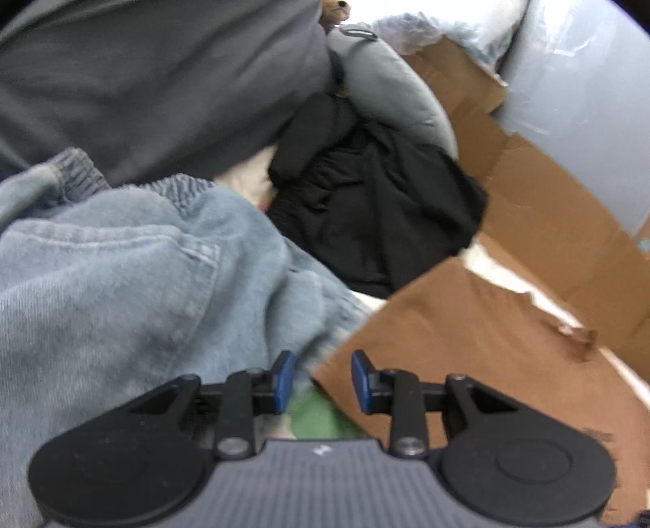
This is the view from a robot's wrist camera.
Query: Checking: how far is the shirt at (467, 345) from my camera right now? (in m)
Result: Roughly 0.242 meters.
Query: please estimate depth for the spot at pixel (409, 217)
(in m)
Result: It's 0.270 meters away.
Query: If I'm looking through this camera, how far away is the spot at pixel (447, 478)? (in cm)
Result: The depth is 4.5 centimeters.
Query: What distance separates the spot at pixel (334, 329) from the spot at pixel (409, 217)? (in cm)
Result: I'd say 13.9 centimeters.
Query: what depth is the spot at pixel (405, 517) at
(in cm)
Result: It's 3.7 centimeters away.
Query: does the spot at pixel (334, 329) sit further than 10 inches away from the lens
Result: No.
